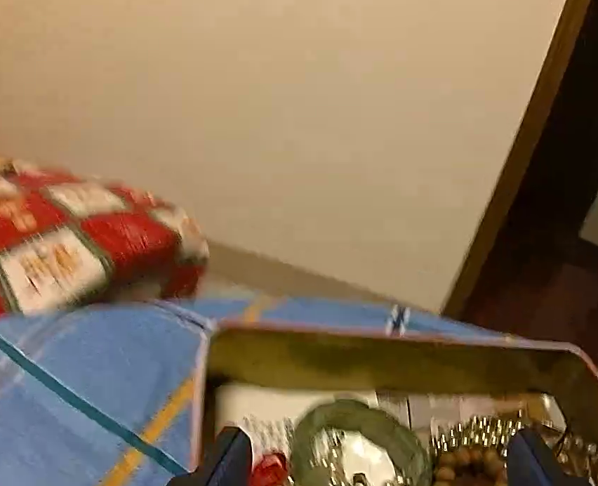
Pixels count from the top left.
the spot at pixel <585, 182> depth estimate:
2369mm
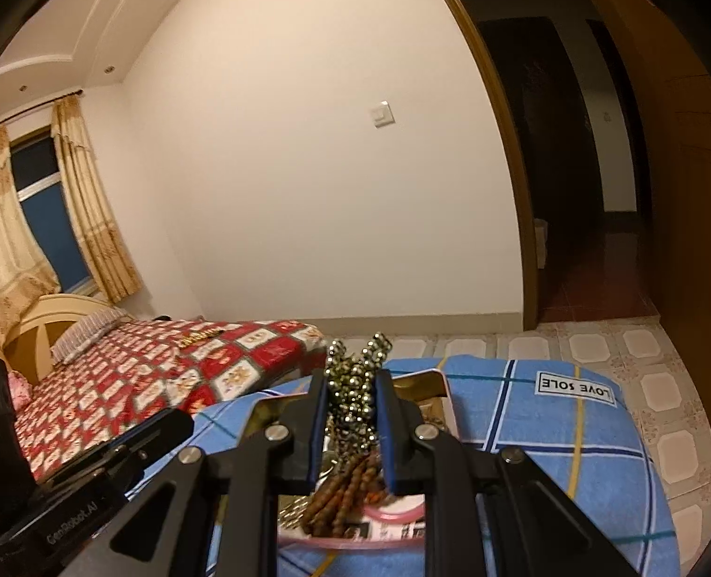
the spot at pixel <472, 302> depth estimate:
1240mm
